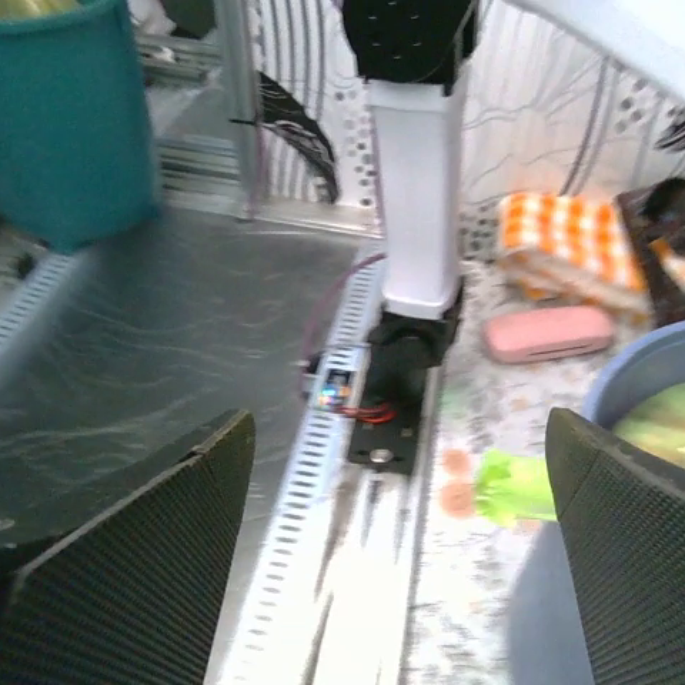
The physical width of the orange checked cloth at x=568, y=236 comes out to 173 millimetres.
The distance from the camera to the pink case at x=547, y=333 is 651 millimetres.
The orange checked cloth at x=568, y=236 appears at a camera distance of 698 millimetres.
